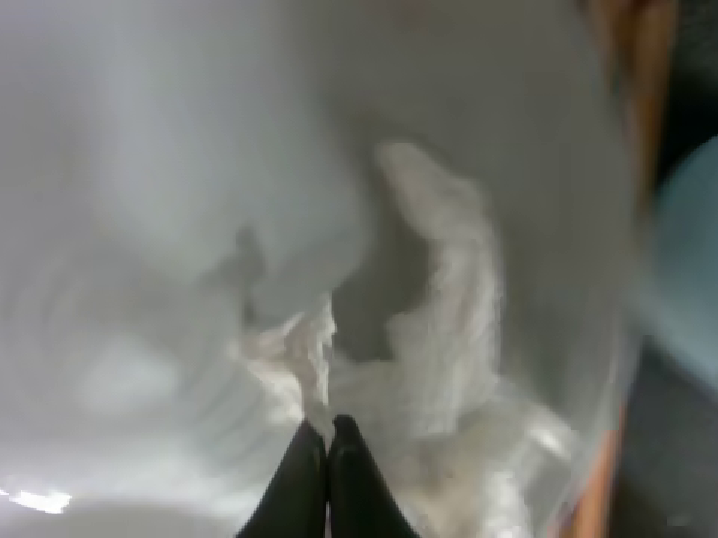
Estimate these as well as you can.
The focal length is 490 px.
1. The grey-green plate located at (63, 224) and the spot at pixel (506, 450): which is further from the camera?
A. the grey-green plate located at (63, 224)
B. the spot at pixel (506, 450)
B
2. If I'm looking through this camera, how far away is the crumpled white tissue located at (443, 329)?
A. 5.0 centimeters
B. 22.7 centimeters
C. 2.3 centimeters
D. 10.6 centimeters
D
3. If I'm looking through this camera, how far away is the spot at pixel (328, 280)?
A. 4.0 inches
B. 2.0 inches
A
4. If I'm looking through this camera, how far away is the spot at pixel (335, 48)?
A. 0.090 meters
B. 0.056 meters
A
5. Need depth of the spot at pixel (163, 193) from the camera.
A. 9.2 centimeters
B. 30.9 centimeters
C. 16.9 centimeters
A
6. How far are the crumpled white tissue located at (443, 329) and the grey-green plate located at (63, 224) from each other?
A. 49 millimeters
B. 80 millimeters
B
